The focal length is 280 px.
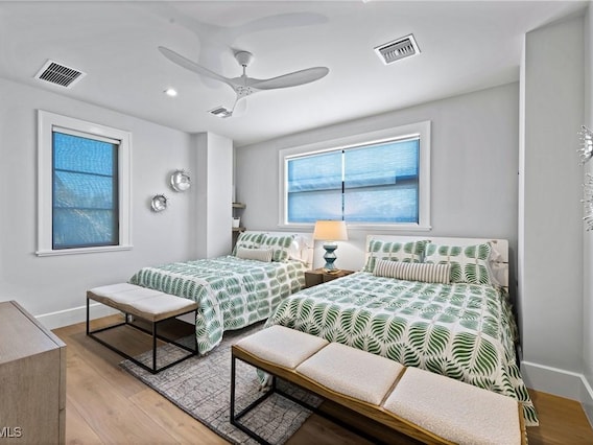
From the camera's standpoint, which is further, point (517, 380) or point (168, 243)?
point (168, 243)

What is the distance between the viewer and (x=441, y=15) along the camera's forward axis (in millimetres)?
1944

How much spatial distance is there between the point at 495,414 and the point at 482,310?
36.8 inches

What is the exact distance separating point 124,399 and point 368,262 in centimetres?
259

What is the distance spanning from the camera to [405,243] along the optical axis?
10.6ft

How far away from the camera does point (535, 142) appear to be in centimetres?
215

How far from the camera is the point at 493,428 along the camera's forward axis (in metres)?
1.09

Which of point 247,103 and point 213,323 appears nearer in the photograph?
point 213,323

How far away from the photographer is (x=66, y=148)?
10.4 ft

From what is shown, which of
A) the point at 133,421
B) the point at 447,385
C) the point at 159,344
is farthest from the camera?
the point at 159,344

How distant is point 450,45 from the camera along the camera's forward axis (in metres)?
2.28

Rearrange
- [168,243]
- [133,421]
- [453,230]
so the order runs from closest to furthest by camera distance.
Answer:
[133,421] → [453,230] → [168,243]

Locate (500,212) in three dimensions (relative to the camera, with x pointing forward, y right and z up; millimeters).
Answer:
(3019, 2112, 102)

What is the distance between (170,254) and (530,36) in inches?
182

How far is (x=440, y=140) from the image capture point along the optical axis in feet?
11.0

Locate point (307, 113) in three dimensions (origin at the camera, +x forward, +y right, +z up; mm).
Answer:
(3653, 136, 1413)

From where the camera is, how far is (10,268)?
2.72 metres

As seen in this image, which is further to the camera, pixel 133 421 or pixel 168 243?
pixel 168 243

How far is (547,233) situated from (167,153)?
14.6 feet

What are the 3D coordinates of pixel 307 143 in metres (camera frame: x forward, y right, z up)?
(4.39, 0.16, 1.23)

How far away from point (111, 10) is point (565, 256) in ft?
11.6

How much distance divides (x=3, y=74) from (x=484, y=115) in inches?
191

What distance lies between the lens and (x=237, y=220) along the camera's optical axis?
5.08 m
